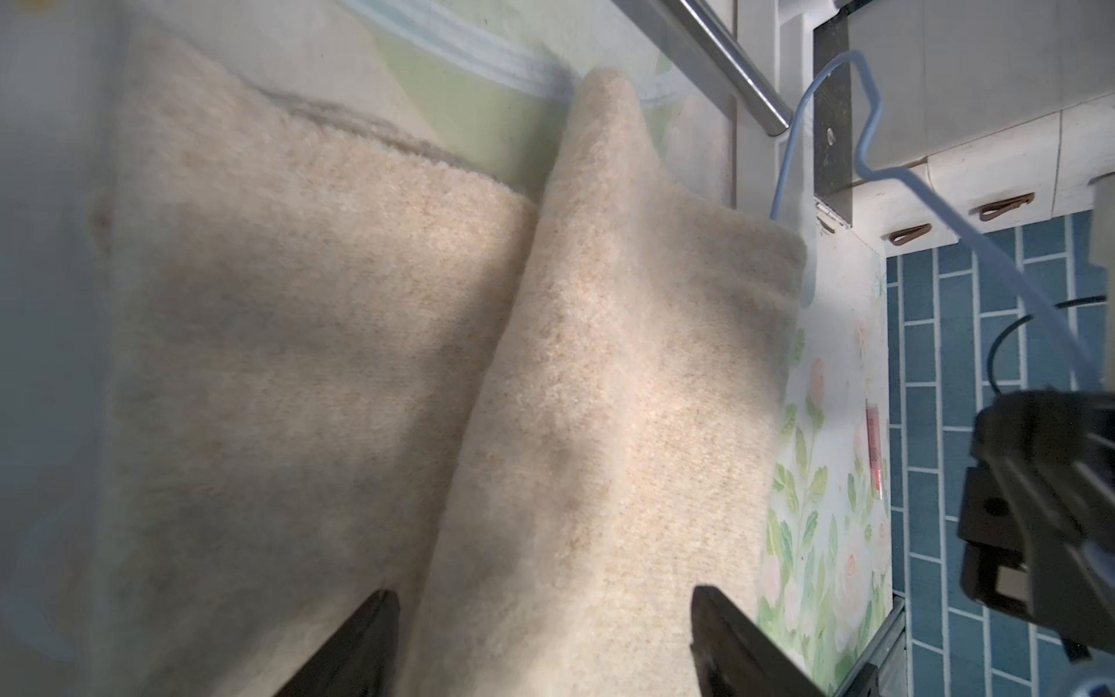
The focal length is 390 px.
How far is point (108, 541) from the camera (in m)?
0.083
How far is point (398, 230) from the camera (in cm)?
12.2
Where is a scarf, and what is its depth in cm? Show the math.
Position in the image: (604, 392)
Edge pixels: (112, 360), (781, 399)
Size in the image = √((781 − 112)² + (399 − 360)²) = 670 px
True size ≈ 23.3 cm
Depth = focal length × true size / size in the image = 390 × 23.3 / 670 = 13.6 cm
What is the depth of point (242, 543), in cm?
9.5
